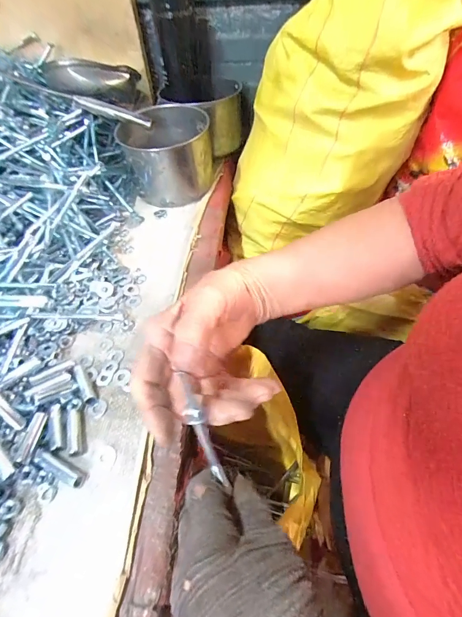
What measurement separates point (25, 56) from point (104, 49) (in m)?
0.122

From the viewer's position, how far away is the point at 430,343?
224 millimetres

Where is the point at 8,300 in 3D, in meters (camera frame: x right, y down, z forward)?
(-0.218, -0.008, 0.336)

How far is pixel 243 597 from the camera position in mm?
187

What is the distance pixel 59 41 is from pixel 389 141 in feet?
1.694

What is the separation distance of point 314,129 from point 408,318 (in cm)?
30.4

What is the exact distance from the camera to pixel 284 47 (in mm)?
433

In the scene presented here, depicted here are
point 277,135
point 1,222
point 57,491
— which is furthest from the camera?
point 277,135

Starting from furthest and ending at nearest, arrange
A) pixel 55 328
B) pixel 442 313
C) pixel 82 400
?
pixel 55 328
pixel 82 400
pixel 442 313

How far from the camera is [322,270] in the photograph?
319 mm

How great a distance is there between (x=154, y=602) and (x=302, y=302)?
25.5 centimetres

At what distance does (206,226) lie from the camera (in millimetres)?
492

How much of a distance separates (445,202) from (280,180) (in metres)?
0.268

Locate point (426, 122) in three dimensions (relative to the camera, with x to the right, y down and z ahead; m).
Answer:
(0.262, -0.249, 0.459)

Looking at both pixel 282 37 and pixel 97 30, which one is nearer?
pixel 282 37

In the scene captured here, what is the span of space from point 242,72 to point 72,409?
59.5 centimetres

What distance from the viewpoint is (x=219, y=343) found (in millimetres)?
286

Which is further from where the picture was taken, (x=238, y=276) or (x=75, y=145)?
(x=75, y=145)

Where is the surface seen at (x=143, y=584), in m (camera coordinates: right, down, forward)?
(-0.062, 0.197, 0.245)

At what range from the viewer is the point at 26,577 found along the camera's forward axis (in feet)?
0.820

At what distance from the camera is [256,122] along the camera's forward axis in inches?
20.28

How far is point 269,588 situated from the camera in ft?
0.621
